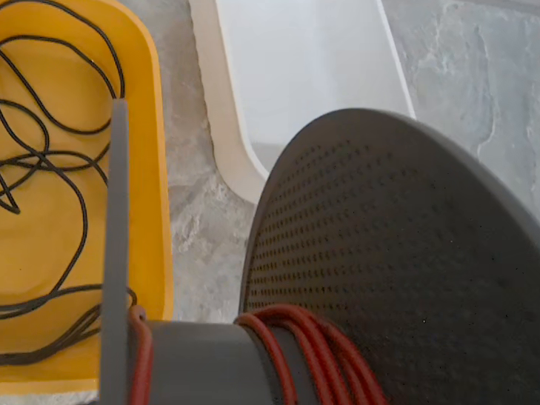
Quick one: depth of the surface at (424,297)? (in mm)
113
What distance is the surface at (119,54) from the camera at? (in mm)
363
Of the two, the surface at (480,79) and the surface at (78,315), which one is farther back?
surface at (480,79)
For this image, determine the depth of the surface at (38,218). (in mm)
326
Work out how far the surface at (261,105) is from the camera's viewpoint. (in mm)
462
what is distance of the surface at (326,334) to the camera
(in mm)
130
